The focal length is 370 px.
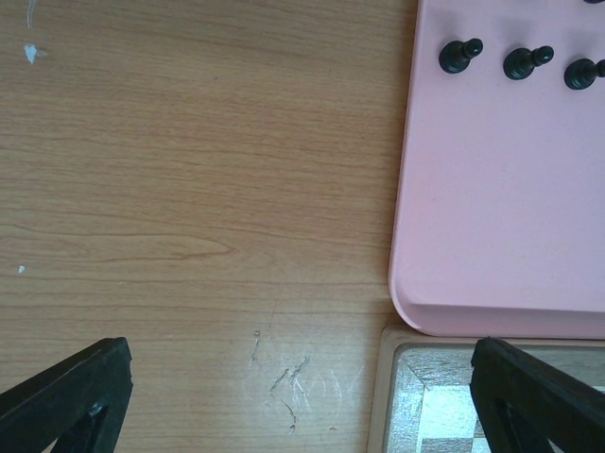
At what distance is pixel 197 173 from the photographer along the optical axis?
0.627ft

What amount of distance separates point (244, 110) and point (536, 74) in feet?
0.52

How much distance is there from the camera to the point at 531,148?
0.672ft

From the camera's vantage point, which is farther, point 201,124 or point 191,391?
point 191,391

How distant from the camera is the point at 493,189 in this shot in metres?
0.21

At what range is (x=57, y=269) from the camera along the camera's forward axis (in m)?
0.19

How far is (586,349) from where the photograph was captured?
0.680 ft

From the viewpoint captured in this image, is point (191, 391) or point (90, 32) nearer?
point (90, 32)

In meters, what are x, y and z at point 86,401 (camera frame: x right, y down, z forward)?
(-0.044, 0.036, 0.076)

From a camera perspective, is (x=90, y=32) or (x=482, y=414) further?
(x=90, y=32)

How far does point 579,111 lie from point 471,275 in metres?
0.11

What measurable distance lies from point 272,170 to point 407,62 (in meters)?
0.09

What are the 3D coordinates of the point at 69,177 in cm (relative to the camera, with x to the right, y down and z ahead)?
(-11.6, -2.6, 18.5)

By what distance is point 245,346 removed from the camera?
0.689ft

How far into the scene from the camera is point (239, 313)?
0.21 meters

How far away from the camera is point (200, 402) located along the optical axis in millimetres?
213

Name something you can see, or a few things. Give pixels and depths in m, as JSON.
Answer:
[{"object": "tray", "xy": [501, 237], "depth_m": 0.212}]

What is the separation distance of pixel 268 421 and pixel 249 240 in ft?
0.36
